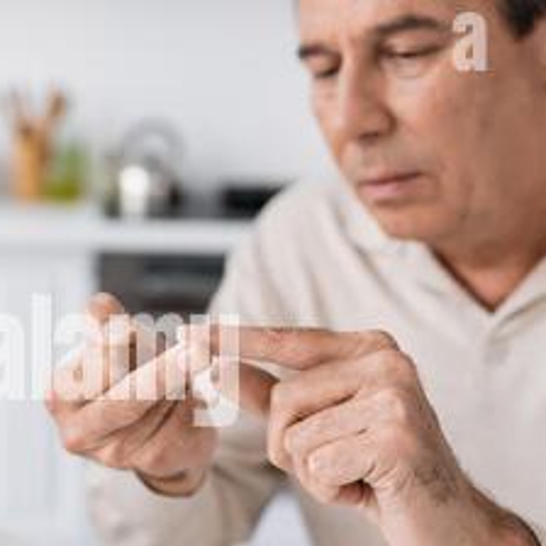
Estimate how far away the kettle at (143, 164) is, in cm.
276.0
